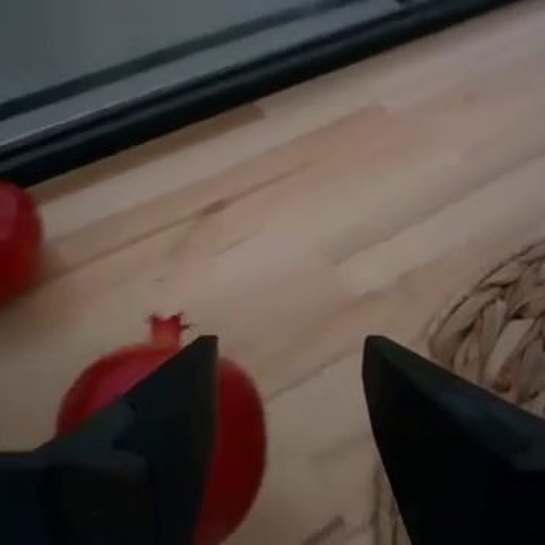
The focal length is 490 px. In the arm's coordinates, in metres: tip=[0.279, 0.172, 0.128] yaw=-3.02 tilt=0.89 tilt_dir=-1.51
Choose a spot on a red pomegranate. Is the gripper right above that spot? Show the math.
Red pomegranate: at (241, 432)
Where the gripper would land: (265, 438)
Error right in the picture: about -0.009 m
Error up in the picture: about 0.000 m
Picture right, in the arm's axes = (cos(yaw), sin(yaw)) = (cos(-3.02), sin(-3.02)) = (-0.993, -0.121)
Picture up, in the arm's axes = (-sin(yaw), cos(yaw)) = (0.121, -0.993)
Move = error right * picture right + error up * picture up = -0.009 * (-0.993, -0.121) + 0.000 * (0.121, -0.993) = (0.009, 0.001) m
Target = tip + move = (0.279, 0.172) + (0.009, 0.001) = (0.288, 0.173) m
Length of the move = sqrt(0.009^2 + 0.001^2) = 0.009 m
Lined up (within 0.02 m)? 0.009 < 0.02, so yes
